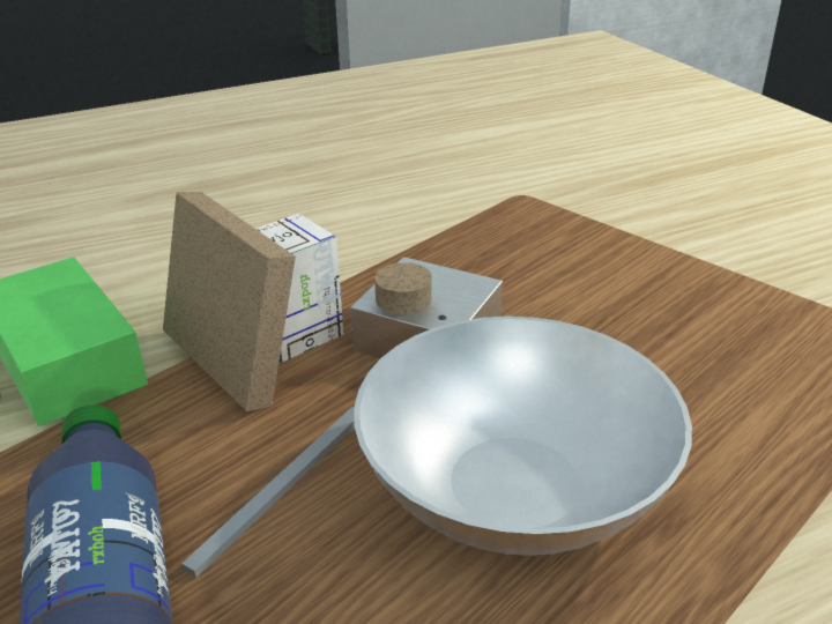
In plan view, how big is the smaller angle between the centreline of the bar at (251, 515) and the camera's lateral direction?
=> about 57°
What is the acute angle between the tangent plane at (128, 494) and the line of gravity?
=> about 49°
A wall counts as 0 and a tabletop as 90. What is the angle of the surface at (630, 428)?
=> about 37°
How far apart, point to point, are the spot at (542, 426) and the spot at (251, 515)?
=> about 17.3 cm
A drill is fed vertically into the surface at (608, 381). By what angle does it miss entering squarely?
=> about 61°
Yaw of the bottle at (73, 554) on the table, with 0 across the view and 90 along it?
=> about 71°
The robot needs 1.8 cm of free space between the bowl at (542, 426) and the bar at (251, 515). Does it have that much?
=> yes
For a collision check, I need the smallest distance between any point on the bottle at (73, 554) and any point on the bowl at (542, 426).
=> about 10.1 cm
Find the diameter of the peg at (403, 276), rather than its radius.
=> about 3.7 cm
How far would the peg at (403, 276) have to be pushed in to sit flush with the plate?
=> about 1.7 cm
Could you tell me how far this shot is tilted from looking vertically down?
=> about 57°
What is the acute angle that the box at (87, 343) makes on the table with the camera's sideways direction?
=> about 54°
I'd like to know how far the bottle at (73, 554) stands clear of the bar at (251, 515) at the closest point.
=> about 1.3 cm
